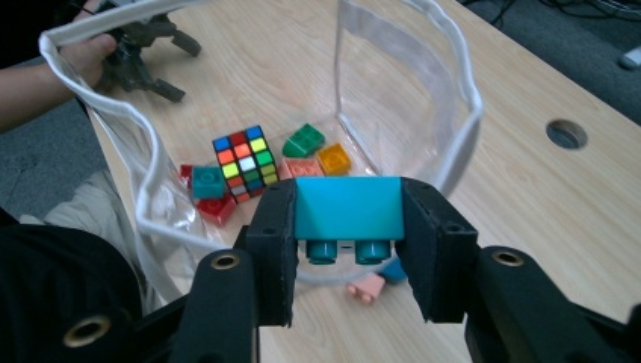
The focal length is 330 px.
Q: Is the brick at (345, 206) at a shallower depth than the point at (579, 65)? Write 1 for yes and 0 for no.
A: 1
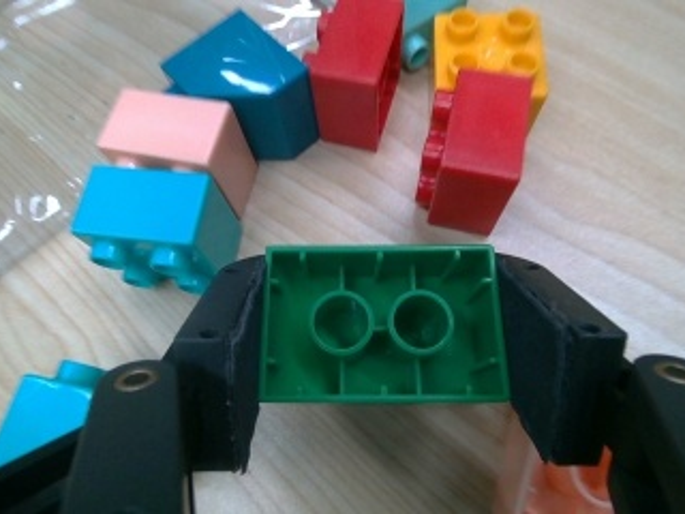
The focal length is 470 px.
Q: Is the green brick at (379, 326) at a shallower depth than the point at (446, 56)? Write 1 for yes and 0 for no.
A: 1
